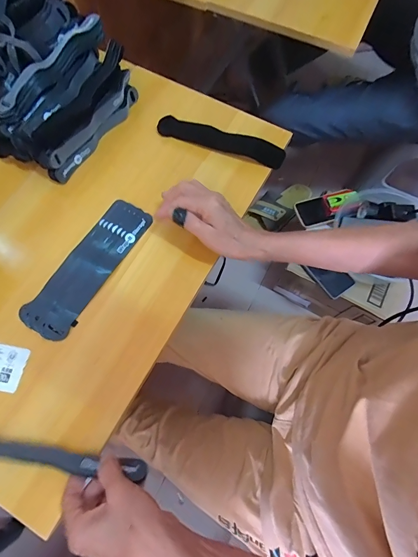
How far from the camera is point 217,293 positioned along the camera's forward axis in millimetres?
910

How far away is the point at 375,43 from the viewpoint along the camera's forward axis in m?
0.825

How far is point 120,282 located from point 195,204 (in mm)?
142

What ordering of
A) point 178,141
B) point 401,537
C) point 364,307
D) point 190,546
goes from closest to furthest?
point 401,537 < point 190,546 < point 178,141 < point 364,307

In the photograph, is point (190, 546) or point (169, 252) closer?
point (190, 546)

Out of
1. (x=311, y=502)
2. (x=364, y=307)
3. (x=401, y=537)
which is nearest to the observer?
(x=401, y=537)

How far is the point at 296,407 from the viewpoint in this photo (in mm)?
419

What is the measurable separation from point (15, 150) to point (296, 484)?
57.1cm

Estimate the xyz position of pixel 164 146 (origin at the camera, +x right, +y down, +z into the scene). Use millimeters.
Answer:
(-70, -209, 483)

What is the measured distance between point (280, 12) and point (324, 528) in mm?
888

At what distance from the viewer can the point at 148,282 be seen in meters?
0.406

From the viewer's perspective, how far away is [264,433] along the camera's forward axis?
0.468 m

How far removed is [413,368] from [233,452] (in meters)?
0.300

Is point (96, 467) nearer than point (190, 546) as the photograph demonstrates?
No

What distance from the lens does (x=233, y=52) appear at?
1.105 meters

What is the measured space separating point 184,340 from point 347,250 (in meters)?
0.296

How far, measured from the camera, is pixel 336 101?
2.218 feet

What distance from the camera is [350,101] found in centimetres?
67.8

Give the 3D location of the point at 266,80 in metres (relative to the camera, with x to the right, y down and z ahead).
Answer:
(0.226, -0.773, 1.190)

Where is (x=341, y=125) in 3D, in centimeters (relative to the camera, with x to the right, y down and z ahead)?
(30.2, -34.9, 69.4)

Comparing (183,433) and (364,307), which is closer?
(183,433)

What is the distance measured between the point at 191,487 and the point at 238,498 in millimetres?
77

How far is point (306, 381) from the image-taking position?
41.8cm
